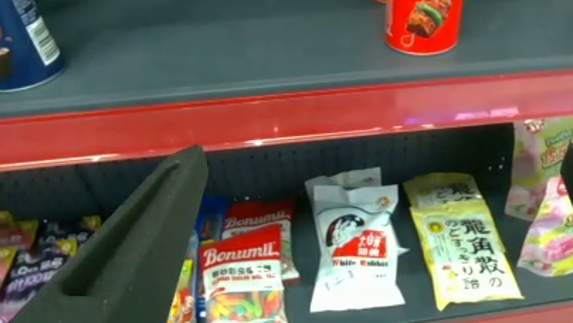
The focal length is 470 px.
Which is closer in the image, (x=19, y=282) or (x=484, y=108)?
(x=484, y=108)

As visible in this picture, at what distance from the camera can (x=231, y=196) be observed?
90.2cm

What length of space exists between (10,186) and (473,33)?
0.815 meters

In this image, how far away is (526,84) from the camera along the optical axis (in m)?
0.396

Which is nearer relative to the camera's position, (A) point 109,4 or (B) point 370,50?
(B) point 370,50

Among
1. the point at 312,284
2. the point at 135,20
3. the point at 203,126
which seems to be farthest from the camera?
the point at 312,284

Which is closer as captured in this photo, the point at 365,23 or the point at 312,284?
the point at 365,23

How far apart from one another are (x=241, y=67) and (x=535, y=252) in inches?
26.99

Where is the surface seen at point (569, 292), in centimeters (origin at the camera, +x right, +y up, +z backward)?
(54.7, -25.4, -81.2)

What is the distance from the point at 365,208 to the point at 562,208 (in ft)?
1.075

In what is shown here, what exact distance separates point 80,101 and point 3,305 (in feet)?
1.774

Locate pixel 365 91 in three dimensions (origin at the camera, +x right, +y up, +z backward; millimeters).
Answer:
(68, 59, -384)

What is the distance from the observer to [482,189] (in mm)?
948

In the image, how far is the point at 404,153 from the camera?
87.7cm

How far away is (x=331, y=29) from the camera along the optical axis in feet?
1.516

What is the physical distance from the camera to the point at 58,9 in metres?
0.552

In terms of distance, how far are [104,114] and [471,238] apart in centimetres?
70.5

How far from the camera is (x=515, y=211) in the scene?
0.779 meters

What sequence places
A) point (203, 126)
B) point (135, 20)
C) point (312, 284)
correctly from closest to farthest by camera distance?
point (203, 126) → point (135, 20) → point (312, 284)

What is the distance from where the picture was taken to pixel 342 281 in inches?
29.96

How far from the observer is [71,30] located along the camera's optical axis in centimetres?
50.9

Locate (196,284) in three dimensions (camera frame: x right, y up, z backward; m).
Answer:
(-0.141, -0.198, -0.757)

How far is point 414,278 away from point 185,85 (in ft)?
1.872
